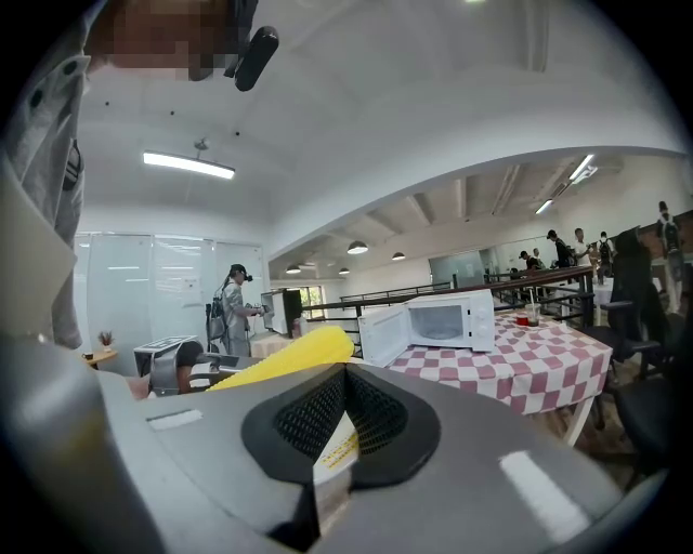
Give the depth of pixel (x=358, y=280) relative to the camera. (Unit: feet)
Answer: Roughly 20.4 ft
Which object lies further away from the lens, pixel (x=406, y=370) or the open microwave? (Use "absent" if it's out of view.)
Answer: The open microwave
